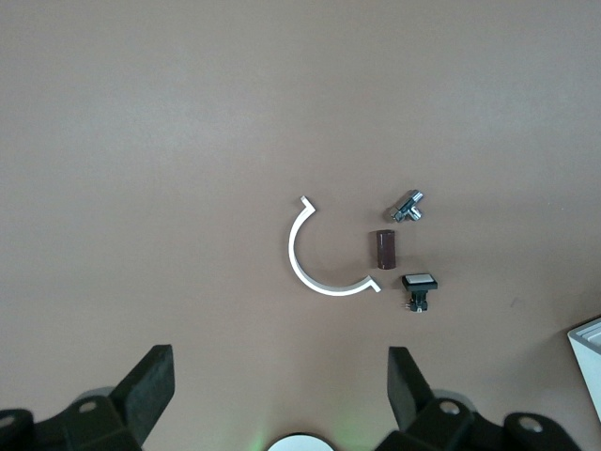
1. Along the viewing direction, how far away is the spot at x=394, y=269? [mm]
That's 619 mm.
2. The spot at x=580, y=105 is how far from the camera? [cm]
Close to 57.1 cm.
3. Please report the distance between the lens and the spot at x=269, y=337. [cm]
Its depth is about 64.1 cm.
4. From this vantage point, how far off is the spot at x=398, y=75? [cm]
That's 56.2 cm.
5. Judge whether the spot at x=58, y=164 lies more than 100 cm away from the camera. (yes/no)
no
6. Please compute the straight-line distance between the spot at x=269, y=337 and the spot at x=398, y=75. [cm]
I get 48.4 cm.
